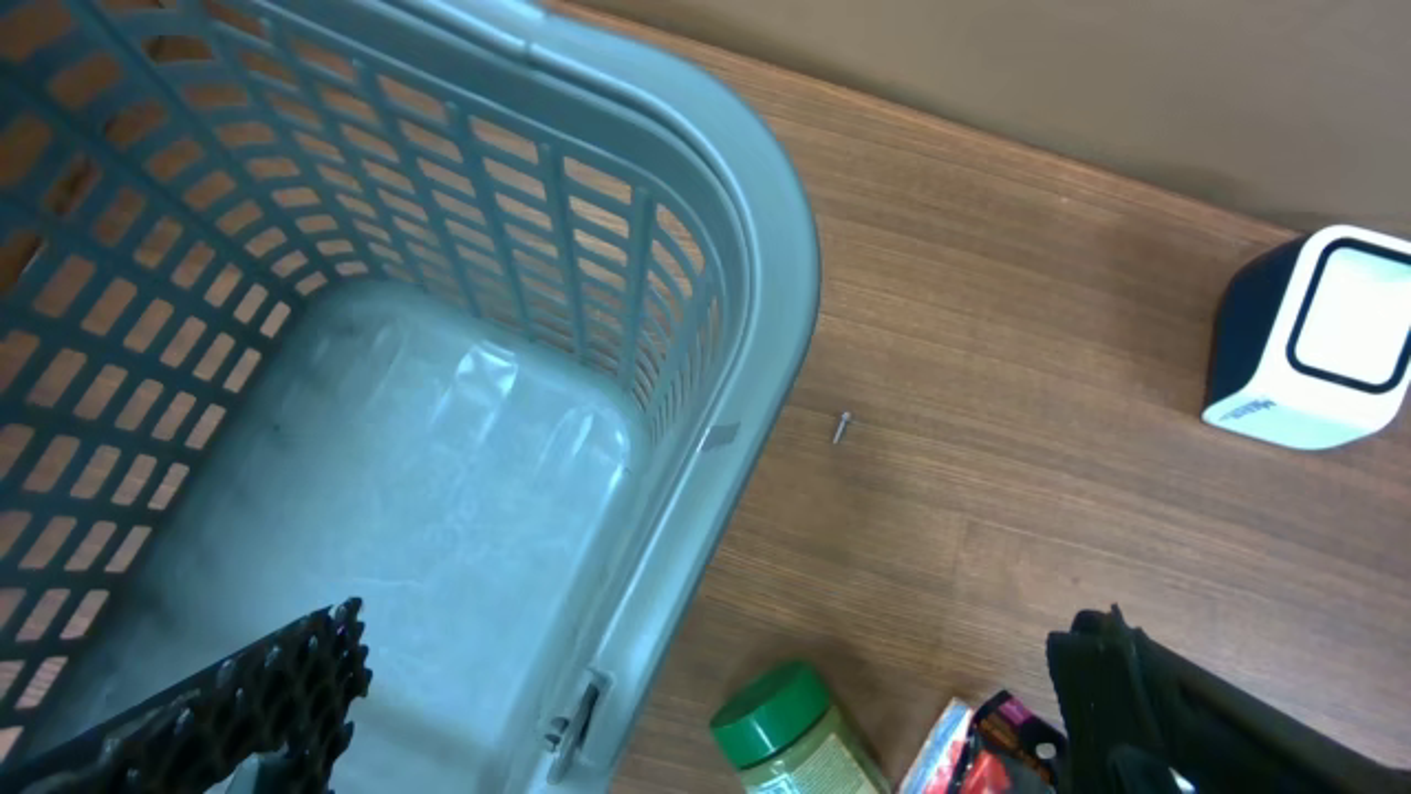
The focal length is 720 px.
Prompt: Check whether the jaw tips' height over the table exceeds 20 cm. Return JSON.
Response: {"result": true}

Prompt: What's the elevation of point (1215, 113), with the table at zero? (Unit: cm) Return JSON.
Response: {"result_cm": 7.2}

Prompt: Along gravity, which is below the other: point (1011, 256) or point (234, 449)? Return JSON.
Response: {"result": "point (1011, 256)"}

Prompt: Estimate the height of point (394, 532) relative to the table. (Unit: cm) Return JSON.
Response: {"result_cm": 2.7}

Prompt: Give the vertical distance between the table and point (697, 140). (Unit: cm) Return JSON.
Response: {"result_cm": 27.8}

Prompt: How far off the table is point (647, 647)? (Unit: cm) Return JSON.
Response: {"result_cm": 28.3}

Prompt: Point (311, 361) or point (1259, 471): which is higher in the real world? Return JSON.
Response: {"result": "point (311, 361)"}

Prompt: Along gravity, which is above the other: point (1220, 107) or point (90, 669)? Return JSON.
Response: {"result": "point (1220, 107)"}

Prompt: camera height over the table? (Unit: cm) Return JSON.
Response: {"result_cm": 45.3}

